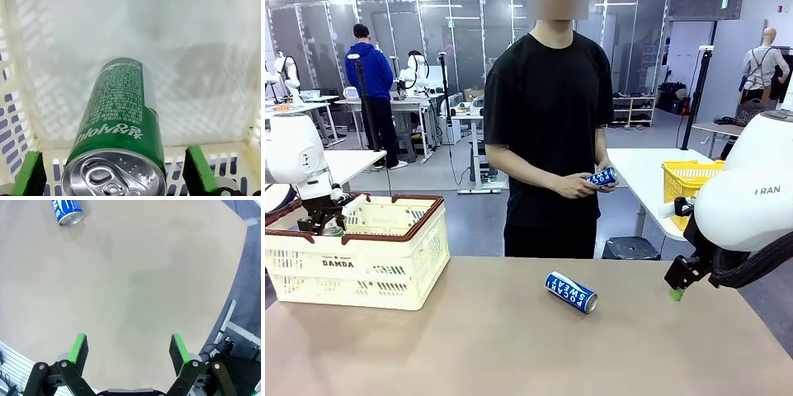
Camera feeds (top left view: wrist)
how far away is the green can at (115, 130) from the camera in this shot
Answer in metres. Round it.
0.12 metres
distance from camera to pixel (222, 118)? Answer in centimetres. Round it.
25 centimetres
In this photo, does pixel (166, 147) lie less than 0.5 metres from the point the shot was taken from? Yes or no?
Yes
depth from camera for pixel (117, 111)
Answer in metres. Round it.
0.14 metres
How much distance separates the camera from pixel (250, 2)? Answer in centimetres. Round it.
20 centimetres
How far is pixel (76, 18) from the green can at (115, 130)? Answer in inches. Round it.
5 inches
